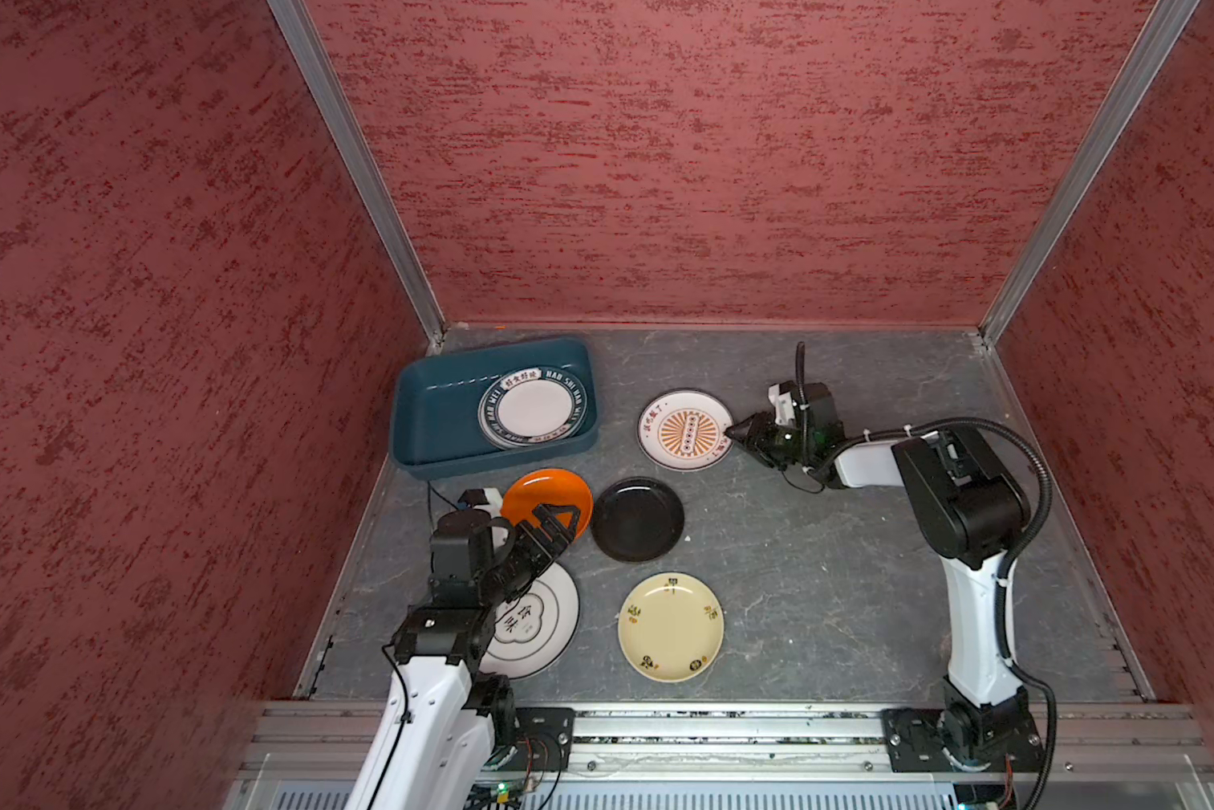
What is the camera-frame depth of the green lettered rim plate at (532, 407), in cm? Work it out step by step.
Edges: (478, 407), (587, 407)
Physical size ≈ 19.7 cm
Size in pixels = 587 - 478 = 109 px
Focal length ≈ 580 px
Depth = focal length · physical size / size in pixels = 580 · 19.7 / 109 = 104.8 cm
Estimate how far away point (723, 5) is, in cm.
80.2
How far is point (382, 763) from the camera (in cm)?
47.7
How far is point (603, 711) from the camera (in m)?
0.786
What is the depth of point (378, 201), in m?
1.021
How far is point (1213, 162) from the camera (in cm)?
76.3
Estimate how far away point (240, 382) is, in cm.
72.9
